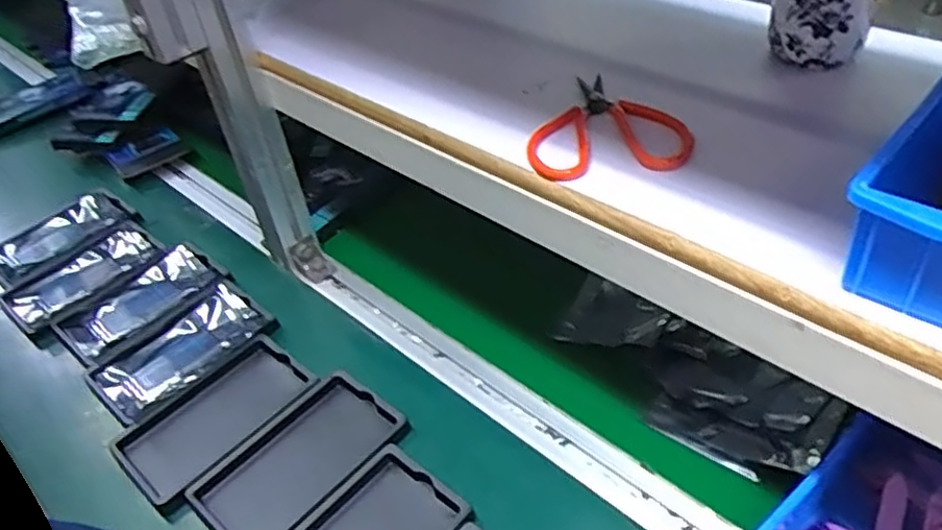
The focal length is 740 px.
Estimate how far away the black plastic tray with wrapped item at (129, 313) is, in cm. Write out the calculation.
Edge pixels: (70, 351), (206, 256)
Physical size ≈ 16.9 cm
Apparent size = √((206 − 70)² + (351 − 256)²) = 166 px
Depth = focal length × physical size ÷ apparent size = 740 × 16.9 ÷ 166 = 75.3 cm
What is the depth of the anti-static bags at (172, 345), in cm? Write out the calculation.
Edge pixels: (105, 406), (253, 301)
Physical size ≈ 17.2 cm
Apparent size = √((253 − 105)² + (406 − 301)²) = 181 px
Depth = focal length × physical size ÷ apparent size = 740 × 17.2 ÷ 181 = 70.3 cm
